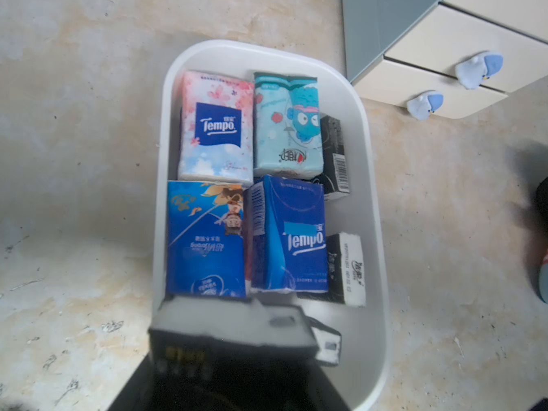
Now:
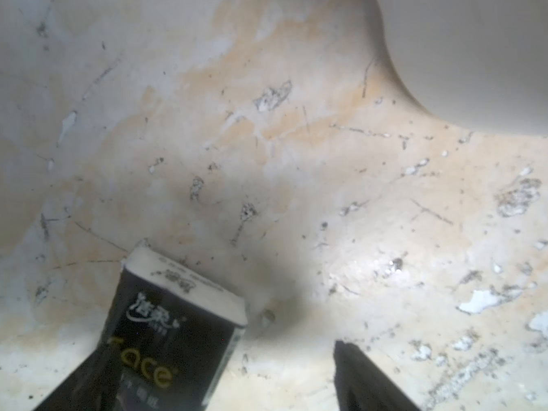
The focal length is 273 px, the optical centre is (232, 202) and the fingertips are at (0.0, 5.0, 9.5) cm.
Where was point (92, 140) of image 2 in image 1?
[2, 313]
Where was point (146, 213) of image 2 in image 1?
[11, 367]
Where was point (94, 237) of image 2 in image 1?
out of view
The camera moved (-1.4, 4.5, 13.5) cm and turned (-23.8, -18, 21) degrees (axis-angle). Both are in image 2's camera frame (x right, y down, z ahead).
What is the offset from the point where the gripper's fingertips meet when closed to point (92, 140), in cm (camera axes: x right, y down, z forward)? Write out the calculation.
Match in image 1: (2, 313)
Lens distortion: small, but non-square pixels can throw off triangulation
Depth by eye ≈ 10.8 cm
Right of the camera ≈ -5.5 cm
Down from the camera ≈ -2.3 cm
From the fingertips = (right, down, depth) − fingertips = (-5.5, -2.3, 10.8) − (0.0, 5.0, 9.5) = (-5.5, -7.3, 1.3) cm
Would the fingertips close on that exact spot? no
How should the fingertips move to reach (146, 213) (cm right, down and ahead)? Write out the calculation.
Match in image 1: (11, 367)
Lens distortion: small, but non-square pixels can throw off triangulation
Depth by eye ≈ 11.1 cm
Right of the camera = (x − centre x) × depth / focal length = (146 − 232) × 11.1 / 273 = -3.5 cm
Down from the camera = (y − centre y) × depth / focal length = (213 − 202) × 11.1 / 273 = 0.4 cm
From the fingertips = (right, down, depth) − fingertips = (-3.5, 0.4, 11.1) − (0.0, 5.0, 9.5) = (-3.5, -4.6, 1.6) cm
Would the fingertips close on that exact spot? no
